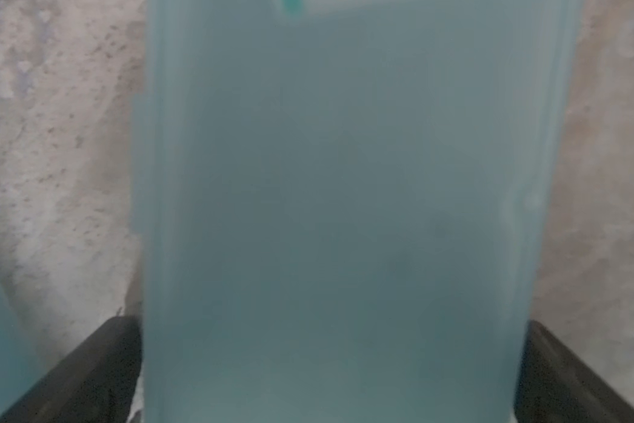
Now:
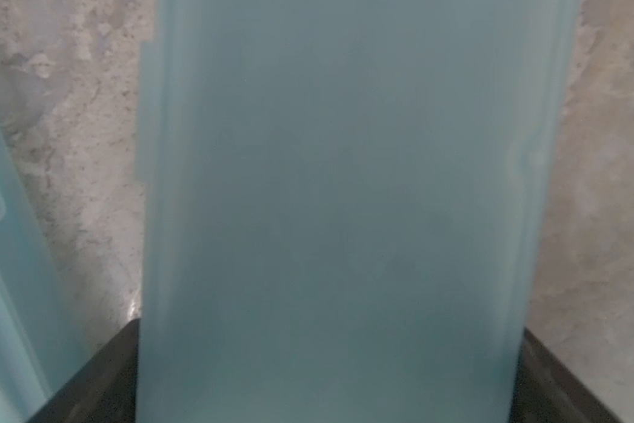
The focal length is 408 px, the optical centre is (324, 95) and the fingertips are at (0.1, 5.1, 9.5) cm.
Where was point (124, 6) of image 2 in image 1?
[43, 43]
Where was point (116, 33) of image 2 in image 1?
[36, 70]
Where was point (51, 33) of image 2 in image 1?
out of view
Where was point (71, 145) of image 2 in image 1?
[0, 183]
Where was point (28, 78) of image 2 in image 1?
out of view
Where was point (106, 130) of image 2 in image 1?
[34, 167]
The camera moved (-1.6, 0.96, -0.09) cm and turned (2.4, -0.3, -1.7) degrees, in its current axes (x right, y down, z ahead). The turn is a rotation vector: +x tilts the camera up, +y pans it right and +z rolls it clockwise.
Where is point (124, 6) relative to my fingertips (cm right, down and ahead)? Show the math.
Match in image 1: (43, 43)
Lens distortion: small
With the camera's turn undone = (43, 43) rotated by (-2.4, 0.3, 1.7) degrees = (49, 52)
Disparity in x = 49 - 124 = -75 px
Pixels from centre = 49 - 324 = -275 px
Depth = (focal length * move right - pixels from centre * move ahead) / disparity = (408 * (-1.6) - (-275) * (-0.09)) / (-75) = (-652.8 - 24.75) / (-75) = -677.55 / (-75) = 9.0 cm
Right of the camera ≈ -4.4 cm
Down from the camera ≈ -1.8 cm
Offset = (right, down, depth) - fingertips = (-4.4, -1.8, 9.0) - (0.1, 5.1, 9.5) = (-4.5, -6.9, -0.5) cm
Between the fingers? no
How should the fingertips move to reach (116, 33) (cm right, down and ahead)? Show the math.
Match in image 1: (36, 70)
Lens distortion: small
With the camera's turn undone = (36, 70) rotated by (-2.4, 0.3, 1.7) degrees = (40, 79)
Disparity in x = 40 - 116 = -76 px
Pixels from centre = 40 - 324 = -284 px
Depth = (focal length * move right - pixels from centre * move ahead) / disparity = (408 * (-1.6) - (-284) * (-0.09)) / (-76) = (-652.8 - 25.56) / (-76) = -678.36 / (-76) = 8.9 cm
Right of the camera = (x - centre x) * depth / focal length = (116 - 324) * 8.9 / 408 = -4.5 cm
Down from the camera = (y - centre y) * depth / focal length = (33 - 95) * 8.9 / 408 = -1.4 cm
Offset = (right, down, depth) - fingertips = (-4.5, -1.4, 8.9) - (0.1, 5.1, 9.5) = (-4.6, -6.5, -0.6) cm
Between the fingers? no
